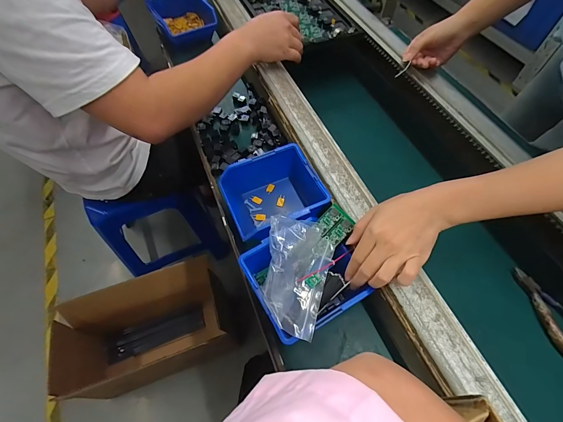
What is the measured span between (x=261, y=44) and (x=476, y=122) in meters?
0.380

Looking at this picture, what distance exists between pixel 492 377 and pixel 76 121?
68.7cm

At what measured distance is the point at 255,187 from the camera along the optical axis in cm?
49.2

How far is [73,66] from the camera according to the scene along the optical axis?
0.372 metres

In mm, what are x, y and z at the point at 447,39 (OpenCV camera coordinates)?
(294, -305, 526)

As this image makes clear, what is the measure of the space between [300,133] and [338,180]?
10.8 centimetres

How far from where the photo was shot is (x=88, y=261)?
3.592ft

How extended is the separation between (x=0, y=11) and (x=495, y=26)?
5.990 ft

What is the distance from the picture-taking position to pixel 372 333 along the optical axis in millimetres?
383

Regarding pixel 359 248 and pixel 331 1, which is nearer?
pixel 359 248

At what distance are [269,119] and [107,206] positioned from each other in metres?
0.504

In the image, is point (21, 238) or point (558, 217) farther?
point (21, 238)

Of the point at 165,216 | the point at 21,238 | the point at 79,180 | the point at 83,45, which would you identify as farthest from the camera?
the point at 21,238

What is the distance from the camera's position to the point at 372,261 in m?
0.343

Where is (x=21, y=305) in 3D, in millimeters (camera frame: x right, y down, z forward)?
(-1200, 434, 1372)

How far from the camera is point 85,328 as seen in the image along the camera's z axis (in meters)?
0.836

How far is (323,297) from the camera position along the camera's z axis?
1.258ft

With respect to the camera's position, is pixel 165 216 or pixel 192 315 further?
pixel 165 216

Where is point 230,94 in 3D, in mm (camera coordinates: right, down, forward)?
(-103, -234, 597)

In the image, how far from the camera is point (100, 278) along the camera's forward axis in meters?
1.166

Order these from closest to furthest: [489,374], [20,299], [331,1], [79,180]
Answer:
[489,374] < [79,180] < [331,1] < [20,299]

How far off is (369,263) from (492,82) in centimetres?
164.2

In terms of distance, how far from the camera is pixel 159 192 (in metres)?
0.739
